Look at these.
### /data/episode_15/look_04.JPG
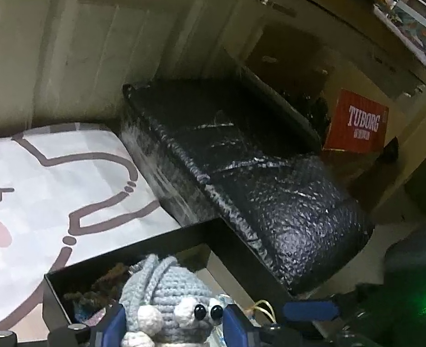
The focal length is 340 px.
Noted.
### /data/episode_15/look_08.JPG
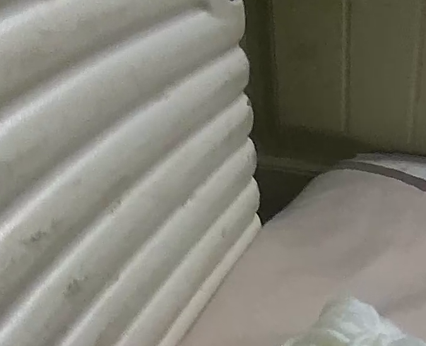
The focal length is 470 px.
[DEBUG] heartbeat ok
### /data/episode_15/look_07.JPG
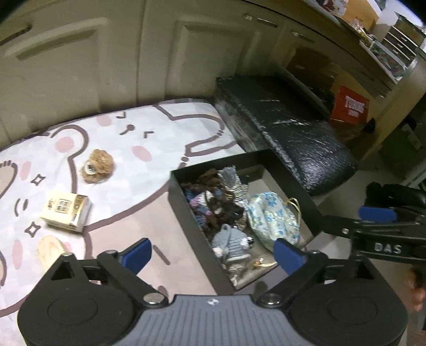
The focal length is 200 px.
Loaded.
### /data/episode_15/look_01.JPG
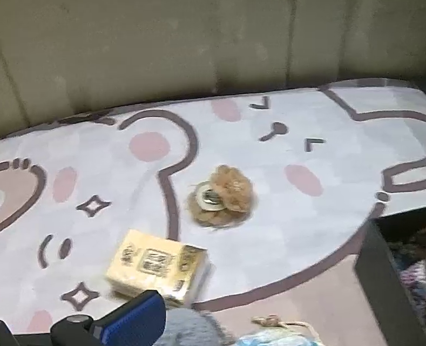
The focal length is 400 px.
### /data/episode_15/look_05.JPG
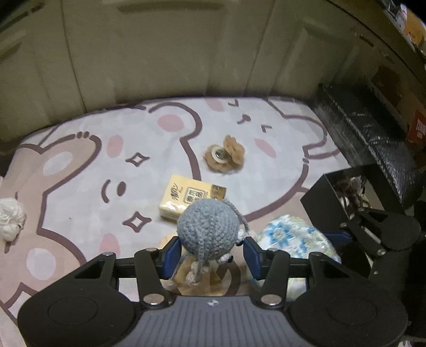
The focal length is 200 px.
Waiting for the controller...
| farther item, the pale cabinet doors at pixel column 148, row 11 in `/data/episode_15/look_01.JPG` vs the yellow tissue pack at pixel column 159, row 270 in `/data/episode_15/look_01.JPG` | the pale cabinet doors |
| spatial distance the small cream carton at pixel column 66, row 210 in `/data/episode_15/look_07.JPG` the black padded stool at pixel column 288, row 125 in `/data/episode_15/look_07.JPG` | 435 mm |
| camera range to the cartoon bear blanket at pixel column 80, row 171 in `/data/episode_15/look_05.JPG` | 260 mm |
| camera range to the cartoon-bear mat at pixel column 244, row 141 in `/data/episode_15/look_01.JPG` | 448 mm |
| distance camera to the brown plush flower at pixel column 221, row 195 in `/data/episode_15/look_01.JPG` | 356 mm |
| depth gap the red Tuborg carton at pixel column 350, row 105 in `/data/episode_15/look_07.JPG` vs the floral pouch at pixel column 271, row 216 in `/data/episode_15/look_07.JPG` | 151 mm |
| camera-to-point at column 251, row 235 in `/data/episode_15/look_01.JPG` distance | 362 mm |
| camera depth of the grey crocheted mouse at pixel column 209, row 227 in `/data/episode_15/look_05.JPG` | 135 mm |
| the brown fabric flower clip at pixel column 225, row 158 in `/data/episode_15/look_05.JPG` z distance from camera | 291 mm |
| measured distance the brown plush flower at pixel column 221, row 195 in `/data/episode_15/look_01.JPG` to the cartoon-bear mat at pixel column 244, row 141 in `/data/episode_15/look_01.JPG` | 111 mm |
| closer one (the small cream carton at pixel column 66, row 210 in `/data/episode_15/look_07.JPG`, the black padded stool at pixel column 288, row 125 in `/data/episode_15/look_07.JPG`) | the small cream carton |
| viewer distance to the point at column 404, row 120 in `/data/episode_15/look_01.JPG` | 457 mm |
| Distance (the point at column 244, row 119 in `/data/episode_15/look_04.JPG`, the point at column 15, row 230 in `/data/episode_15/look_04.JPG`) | 349 mm |
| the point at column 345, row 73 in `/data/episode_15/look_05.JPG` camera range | 382 mm |
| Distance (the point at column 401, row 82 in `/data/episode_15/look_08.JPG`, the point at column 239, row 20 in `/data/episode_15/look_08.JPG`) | 135 mm |
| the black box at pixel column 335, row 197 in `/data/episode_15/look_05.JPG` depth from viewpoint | 224 mm |
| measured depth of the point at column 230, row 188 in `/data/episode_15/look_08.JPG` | 230 mm |
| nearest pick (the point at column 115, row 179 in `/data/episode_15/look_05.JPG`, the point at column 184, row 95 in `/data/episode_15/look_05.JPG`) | the point at column 115, row 179 in `/data/episode_15/look_05.JPG` |
